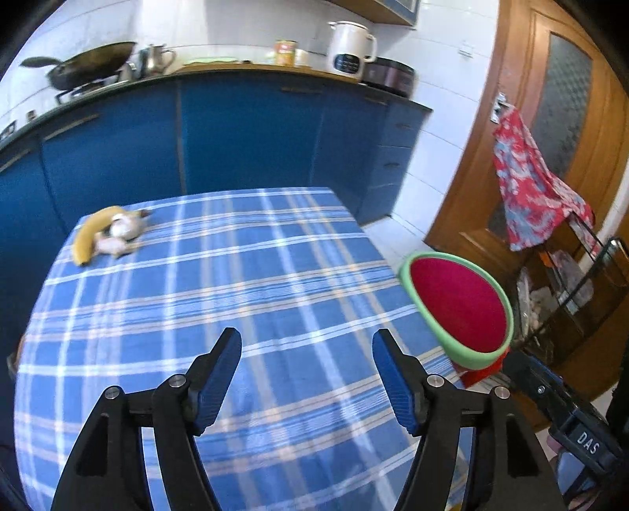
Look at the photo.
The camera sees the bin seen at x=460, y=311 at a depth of 46 centimeters.
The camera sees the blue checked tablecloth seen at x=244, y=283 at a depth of 28 centimeters.
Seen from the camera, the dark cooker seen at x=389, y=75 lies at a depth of 91 centimeters.
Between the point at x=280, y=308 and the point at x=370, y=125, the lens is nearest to the point at x=280, y=308.
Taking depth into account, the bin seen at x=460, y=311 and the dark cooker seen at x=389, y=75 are 119 centimeters apart.
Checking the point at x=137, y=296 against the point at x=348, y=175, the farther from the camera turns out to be the point at x=348, y=175.
